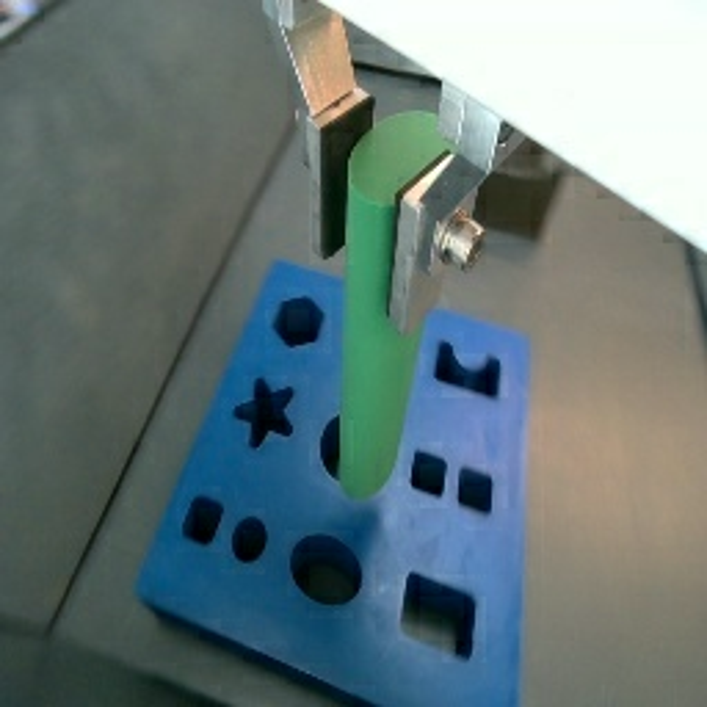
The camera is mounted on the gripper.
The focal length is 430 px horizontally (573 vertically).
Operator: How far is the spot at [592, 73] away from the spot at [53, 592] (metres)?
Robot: Around 0.368 metres.
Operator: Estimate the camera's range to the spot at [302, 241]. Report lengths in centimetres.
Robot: Roughly 47.9 centimetres.
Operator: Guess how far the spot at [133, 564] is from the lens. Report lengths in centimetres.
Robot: 31.5 centimetres or so.
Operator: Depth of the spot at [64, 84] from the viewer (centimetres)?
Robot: I'd estimate 35.9 centimetres.
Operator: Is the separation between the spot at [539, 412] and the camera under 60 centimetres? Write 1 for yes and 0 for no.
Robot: 1
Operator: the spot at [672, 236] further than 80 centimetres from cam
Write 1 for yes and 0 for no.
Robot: 0
